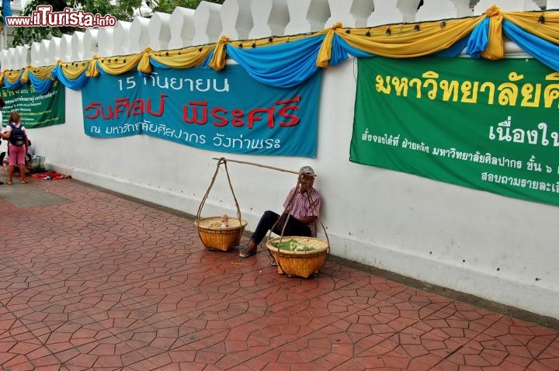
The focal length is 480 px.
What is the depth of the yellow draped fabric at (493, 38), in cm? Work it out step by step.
Edge pixels: (500, 14), (491, 59)
Real span ~ 39.3 cm
Apparent span = sqrt((500 - 491)**2 + (59 - 14)**2) = 46 px
Depth = focal length * real span / apparent span = 480 * 39.3 / 46 = 410.1 cm
